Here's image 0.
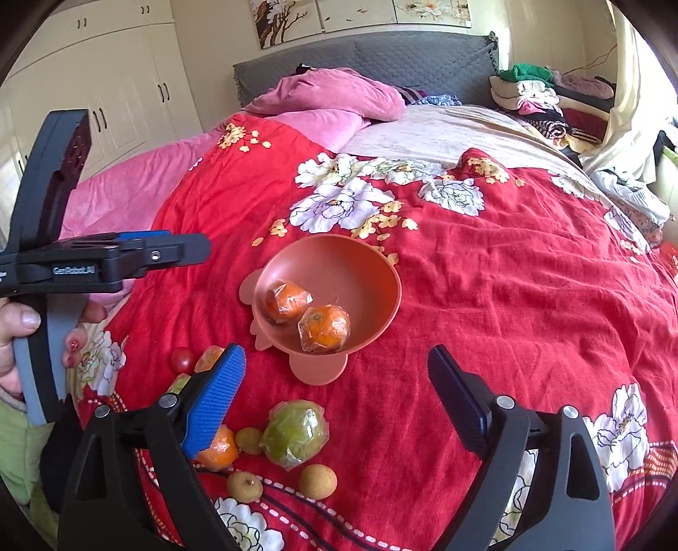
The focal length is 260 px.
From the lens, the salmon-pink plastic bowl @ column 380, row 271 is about 0.25 metres away.
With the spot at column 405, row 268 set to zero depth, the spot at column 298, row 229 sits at 0.09 metres.
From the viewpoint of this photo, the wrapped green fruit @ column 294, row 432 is 0.14 metres away.
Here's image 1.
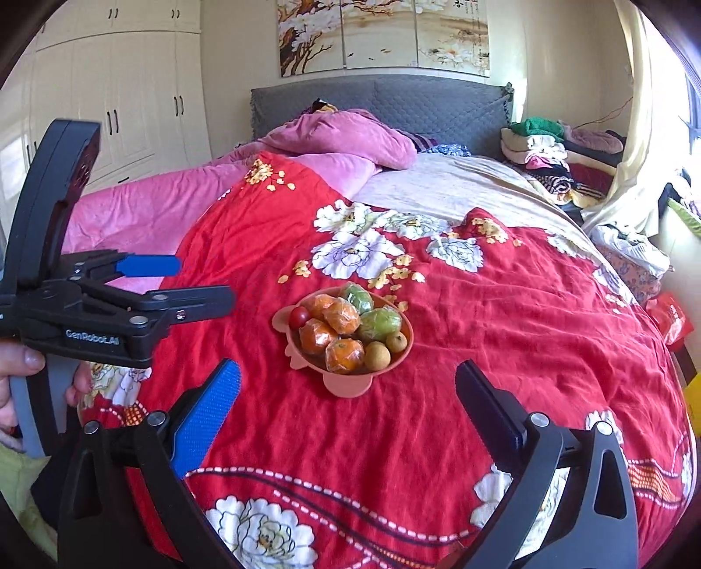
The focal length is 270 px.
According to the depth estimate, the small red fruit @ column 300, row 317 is 0.31 metres from the camera.
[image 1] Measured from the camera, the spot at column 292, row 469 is 0.19 metres away.
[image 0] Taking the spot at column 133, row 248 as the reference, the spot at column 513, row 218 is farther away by 0.20 metres.
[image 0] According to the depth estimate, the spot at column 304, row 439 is 0.14 metres from the camera.
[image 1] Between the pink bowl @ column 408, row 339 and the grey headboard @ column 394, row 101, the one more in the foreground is the pink bowl.
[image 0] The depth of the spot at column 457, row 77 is 1.27 metres.
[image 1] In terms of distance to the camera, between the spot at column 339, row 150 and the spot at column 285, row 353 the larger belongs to the spot at column 339, row 150.
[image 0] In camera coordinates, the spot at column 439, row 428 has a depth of 0.14 metres.
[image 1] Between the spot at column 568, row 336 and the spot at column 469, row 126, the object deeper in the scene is the spot at column 469, row 126.
